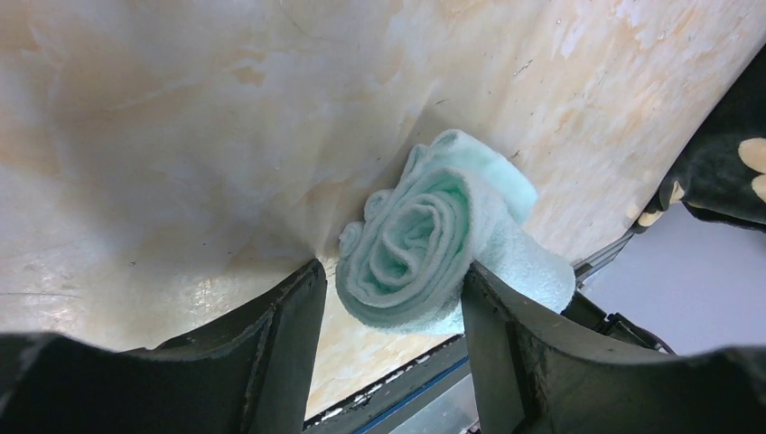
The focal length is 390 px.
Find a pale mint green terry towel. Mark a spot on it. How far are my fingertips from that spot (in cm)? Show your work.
Where the fingertips would meet: pixel (389, 268), depth ≈ 14.9 cm
Pale mint green terry towel: pixel (443, 221), depth ≈ 13.2 cm
Forward = object depth − fingertip depth = 13.2 − 14.9 = -1.7 cm
Right of the fingertips ≈ 1.8 cm
Down from the fingertips ≈ -1.8 cm
Straight-line distance = √(forward² + right² + down²) = √((-1.7)² + 1.8² + (-1.8)²) = 3.1 cm
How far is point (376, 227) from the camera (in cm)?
14.1
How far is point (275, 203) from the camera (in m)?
0.12
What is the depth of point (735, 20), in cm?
31.1
